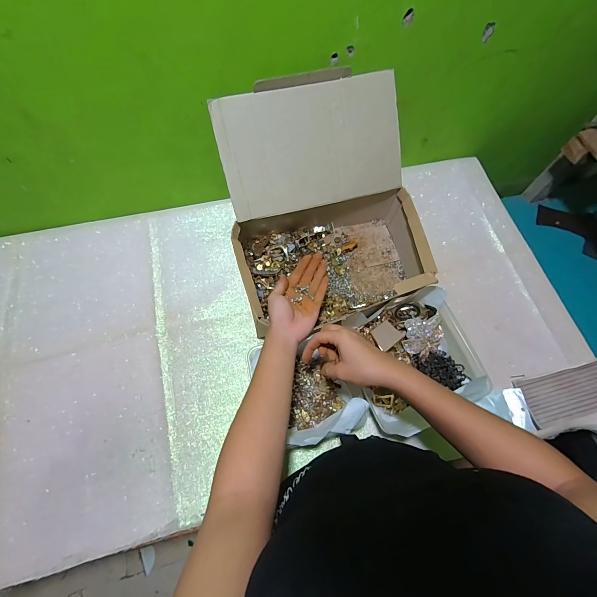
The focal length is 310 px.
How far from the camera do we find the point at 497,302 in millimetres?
618

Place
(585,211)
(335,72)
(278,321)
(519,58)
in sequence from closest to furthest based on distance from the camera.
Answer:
(278,321)
(335,72)
(519,58)
(585,211)

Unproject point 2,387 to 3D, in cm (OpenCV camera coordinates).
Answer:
(-51.6, 15.5, 54.3)

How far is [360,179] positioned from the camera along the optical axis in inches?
22.25

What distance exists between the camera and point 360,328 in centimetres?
55.2

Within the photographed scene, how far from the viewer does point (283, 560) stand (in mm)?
259

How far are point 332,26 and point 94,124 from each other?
15.65 inches

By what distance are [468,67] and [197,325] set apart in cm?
67.6

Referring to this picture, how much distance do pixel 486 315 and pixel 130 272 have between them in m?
0.718

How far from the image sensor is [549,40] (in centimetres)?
53.8

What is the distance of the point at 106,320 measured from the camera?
59.4 centimetres

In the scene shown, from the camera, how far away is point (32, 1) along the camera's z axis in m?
0.369

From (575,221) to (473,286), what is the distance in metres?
0.488

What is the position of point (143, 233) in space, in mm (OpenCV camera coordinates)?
(-330, -138, 666)

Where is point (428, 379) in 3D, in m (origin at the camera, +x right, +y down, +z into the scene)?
(0.156, 0.097, 0.373)

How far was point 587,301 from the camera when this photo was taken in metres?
0.802

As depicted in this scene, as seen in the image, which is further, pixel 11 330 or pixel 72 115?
pixel 11 330

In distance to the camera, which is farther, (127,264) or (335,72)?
(127,264)

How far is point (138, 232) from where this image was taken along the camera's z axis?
0.669 metres

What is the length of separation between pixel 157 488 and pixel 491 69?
0.914 meters

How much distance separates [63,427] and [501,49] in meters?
0.976

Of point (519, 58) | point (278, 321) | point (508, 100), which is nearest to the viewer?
point (278, 321)
